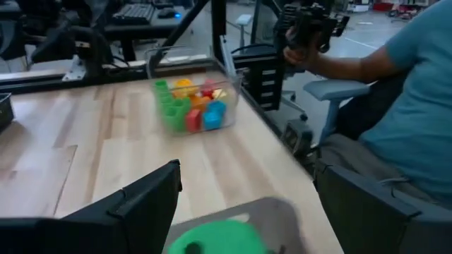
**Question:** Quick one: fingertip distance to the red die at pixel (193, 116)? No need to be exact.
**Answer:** roughly 14 inches

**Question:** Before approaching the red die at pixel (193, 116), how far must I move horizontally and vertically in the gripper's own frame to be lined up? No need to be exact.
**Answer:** 3 inches to the left, then 3 inches down

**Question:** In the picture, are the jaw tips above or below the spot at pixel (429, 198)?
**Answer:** above

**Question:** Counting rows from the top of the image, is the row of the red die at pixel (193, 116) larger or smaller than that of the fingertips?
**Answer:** smaller

